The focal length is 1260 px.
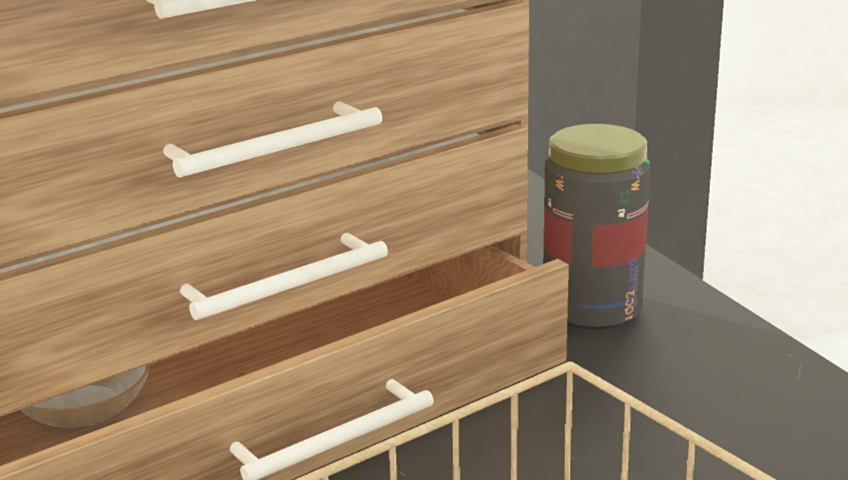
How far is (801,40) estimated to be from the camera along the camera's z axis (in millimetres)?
3912

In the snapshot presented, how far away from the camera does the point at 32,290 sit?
2.398 ft

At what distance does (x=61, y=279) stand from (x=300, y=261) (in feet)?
0.545

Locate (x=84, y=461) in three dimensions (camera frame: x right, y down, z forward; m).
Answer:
(-0.198, 0.129, 0.734)

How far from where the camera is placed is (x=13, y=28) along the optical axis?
0.674 m

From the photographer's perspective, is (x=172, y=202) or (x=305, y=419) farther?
(x=305, y=419)

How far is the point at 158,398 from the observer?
0.932 metres

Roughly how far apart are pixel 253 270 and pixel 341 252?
0.069m

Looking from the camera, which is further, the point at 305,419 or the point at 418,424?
the point at 418,424

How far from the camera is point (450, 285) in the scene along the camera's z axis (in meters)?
1.053

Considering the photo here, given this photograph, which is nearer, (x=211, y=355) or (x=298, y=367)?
(x=298, y=367)

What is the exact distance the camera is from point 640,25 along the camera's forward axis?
2.128 metres

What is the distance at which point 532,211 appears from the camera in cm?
125.3

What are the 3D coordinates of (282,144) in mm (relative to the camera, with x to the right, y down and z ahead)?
(-85, -58, 760)

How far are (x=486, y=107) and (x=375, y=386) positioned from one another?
21.3 centimetres

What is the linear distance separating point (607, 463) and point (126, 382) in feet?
1.172

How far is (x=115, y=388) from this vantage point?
0.937 m
